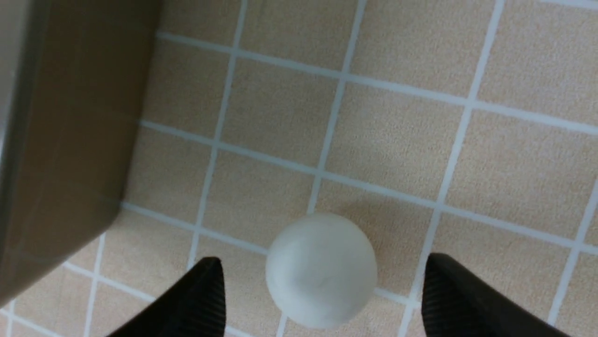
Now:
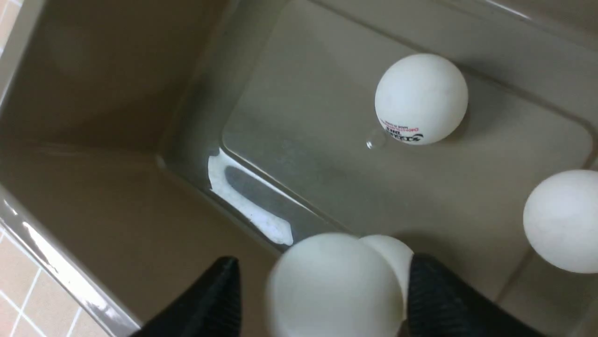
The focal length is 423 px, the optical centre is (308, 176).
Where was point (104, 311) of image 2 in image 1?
out of view
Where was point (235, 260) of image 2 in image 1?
on the gripper
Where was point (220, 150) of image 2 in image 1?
out of view
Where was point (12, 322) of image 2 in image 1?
out of view
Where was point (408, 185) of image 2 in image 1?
out of view
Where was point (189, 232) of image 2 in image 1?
out of view
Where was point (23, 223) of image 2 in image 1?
out of view
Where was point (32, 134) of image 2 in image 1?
out of view
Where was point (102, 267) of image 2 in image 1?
out of view
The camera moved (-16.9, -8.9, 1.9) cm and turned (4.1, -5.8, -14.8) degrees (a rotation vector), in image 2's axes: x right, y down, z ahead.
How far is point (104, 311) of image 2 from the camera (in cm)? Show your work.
In image 1: out of view, so can't triangulate
Estimated depth ≈ 15.6 cm
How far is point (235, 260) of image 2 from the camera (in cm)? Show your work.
In image 1: it moves with the camera, so can't triangulate
Estimated depth ≈ 11.4 cm
